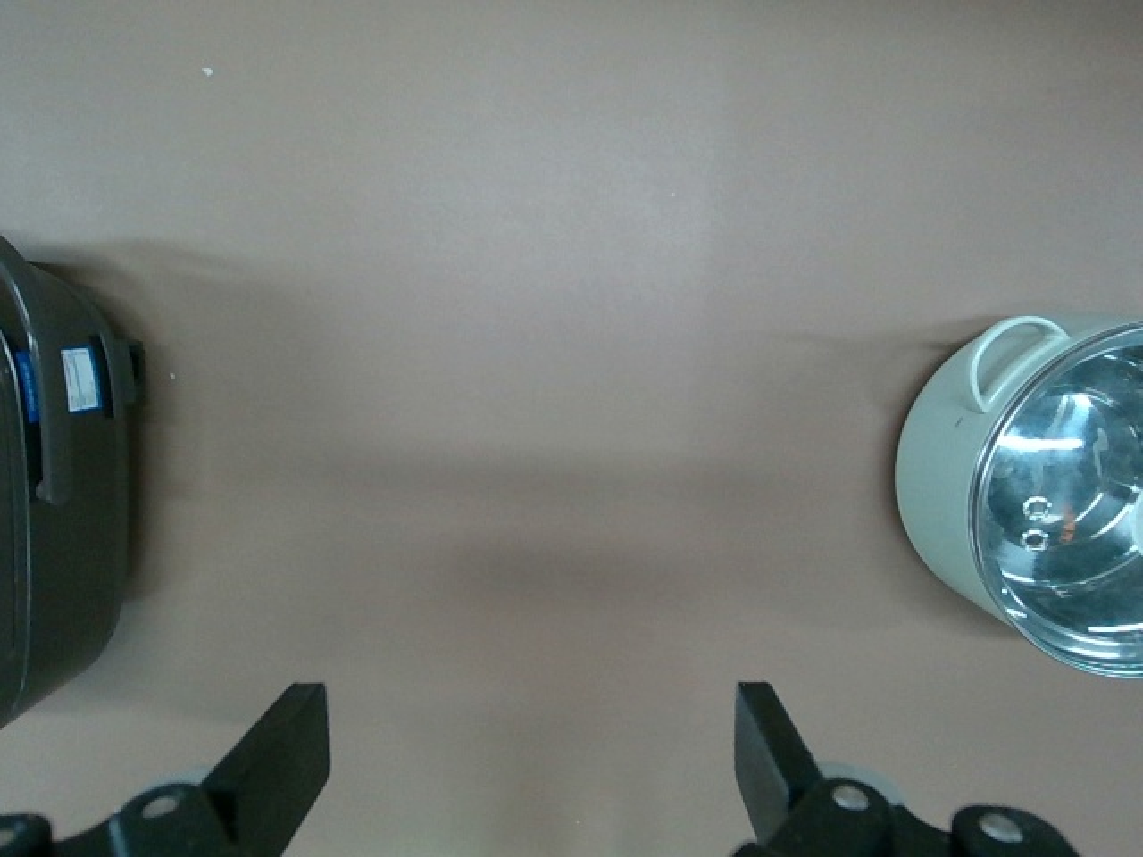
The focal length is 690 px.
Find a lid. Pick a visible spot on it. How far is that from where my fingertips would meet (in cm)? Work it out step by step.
Where the fingertips would meet: at (533, 697), depth ≈ 16.4 cm
Lid: at (1058, 509), depth ≈ 55.0 cm
Forward = object depth - fingertip depth = 55.0 - 16.4 = 38.6 cm
Right of the fingertips ≈ 39.6 cm
Down from the fingertips ≈ -0.3 cm
Distance = √(forward² + right² + down²) = √(38.6² + 39.6² + (-0.3)²) = 55.3 cm
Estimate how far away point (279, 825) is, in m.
0.13
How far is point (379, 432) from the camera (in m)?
0.59
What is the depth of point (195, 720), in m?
0.63
